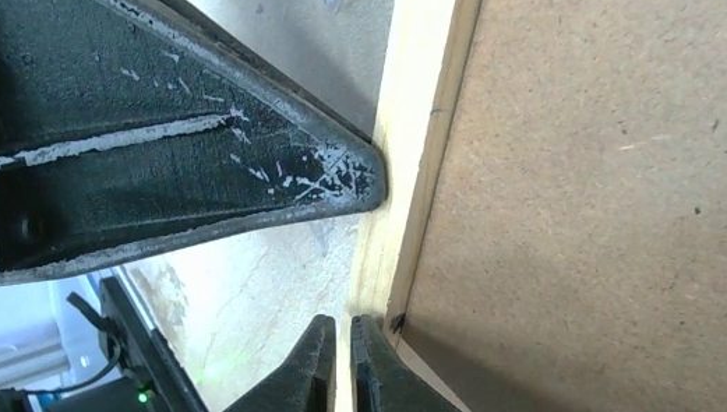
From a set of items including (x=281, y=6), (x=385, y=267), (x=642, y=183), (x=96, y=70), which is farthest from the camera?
(x=281, y=6)

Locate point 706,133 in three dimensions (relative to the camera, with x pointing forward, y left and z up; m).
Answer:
(0.088, -0.049, 0.010)

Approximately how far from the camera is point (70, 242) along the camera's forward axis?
0.128 metres

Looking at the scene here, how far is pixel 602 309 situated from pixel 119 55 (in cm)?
10.1

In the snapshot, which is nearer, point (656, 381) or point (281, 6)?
point (656, 381)

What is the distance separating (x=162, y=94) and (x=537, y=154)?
0.073 metres

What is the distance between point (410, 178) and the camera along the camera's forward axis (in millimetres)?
131

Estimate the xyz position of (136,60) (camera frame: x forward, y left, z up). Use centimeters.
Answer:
(11.8, 4.4, 2.8)

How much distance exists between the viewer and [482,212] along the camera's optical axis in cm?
12.6

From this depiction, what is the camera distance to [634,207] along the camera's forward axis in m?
0.099

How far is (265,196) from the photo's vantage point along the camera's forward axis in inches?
5.10

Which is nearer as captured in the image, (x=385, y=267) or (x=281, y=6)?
(x=385, y=267)

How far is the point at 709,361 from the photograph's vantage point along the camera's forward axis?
0.093 meters

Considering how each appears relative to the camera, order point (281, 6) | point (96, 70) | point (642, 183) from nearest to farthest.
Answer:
point (642, 183) < point (96, 70) < point (281, 6)

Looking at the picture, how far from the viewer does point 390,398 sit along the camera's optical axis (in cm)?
8.9

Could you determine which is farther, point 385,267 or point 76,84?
point 385,267

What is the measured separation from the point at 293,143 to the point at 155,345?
0.288 meters

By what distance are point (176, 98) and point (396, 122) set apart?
4.5 centimetres

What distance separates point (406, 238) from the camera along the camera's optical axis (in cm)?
13.9

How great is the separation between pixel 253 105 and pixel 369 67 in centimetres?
3.7

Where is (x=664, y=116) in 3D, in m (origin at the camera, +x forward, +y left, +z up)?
(0.093, -0.045, 0.013)

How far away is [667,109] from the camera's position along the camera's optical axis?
9.2 cm

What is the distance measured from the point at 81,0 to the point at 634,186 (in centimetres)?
10.2
